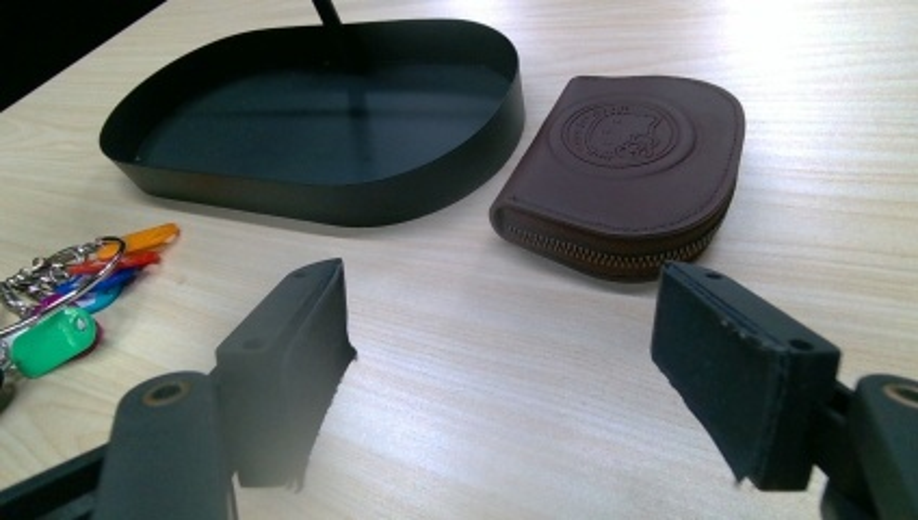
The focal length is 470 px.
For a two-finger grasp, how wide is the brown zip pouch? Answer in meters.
The real width of the brown zip pouch is roughly 0.083 metres.
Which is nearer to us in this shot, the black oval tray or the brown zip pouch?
In this photo, of the black oval tray and the brown zip pouch, the one closer to the camera is the brown zip pouch.
